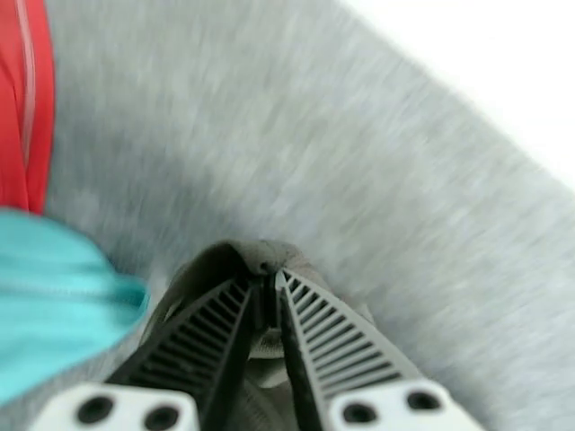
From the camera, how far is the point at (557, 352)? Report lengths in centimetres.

28.5

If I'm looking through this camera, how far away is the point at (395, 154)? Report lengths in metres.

0.289

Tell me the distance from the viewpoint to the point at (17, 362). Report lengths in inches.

7.0

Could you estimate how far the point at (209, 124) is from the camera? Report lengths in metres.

0.256

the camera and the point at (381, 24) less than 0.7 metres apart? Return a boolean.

True

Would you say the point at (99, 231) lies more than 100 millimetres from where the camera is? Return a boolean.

True

